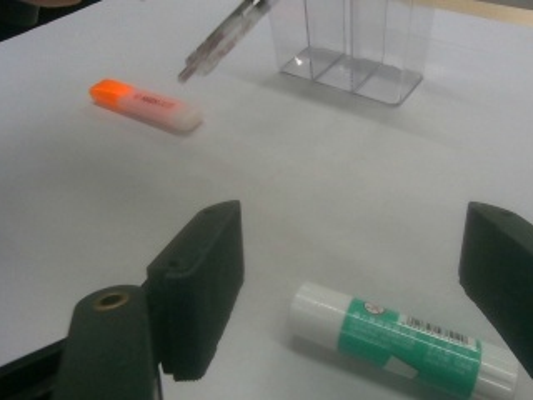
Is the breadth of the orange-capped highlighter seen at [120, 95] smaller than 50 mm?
Yes
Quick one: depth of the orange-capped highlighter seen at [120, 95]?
The orange-capped highlighter seen at [120, 95] sits about 315 mm away.
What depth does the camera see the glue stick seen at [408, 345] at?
Roughly 148 mm from the viewpoint.
